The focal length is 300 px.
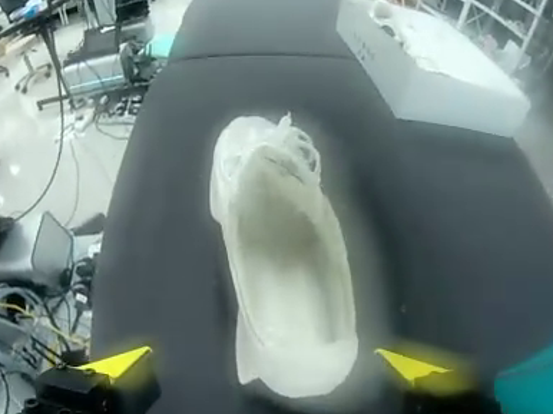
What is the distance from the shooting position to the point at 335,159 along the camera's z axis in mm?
374

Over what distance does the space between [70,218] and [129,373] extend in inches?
55.62

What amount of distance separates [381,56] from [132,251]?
0.480 metres

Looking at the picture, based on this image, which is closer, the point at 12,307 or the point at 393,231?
the point at 393,231

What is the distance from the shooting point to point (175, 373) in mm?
221

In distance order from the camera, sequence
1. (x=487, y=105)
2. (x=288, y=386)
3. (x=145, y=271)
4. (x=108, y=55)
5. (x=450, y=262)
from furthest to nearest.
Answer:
(x=108, y=55) > (x=487, y=105) > (x=450, y=262) > (x=145, y=271) > (x=288, y=386)

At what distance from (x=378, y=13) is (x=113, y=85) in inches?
65.82

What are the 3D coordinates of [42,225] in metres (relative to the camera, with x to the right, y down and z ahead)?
(-0.780, 0.035, 0.791)

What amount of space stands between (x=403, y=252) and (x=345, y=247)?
2.59 inches

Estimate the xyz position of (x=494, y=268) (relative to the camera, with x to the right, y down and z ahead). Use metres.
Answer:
(0.272, 0.066, 0.298)

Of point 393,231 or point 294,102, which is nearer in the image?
point 393,231

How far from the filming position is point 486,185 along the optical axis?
0.379 metres

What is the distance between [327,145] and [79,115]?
1.868 meters

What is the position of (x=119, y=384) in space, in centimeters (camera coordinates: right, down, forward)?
(-4.5, 5.0, 6.7)

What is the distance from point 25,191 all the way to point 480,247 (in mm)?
1910

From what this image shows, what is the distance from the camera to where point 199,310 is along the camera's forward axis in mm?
255

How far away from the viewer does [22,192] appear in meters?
1.255

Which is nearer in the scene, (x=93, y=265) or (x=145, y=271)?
(x=145, y=271)

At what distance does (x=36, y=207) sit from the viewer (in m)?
1.197

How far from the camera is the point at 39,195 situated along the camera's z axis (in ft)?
4.071

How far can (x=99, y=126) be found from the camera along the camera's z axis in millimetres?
1530

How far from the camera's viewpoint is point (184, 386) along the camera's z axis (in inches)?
8.46

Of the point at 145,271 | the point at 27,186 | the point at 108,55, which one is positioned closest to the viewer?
the point at 145,271
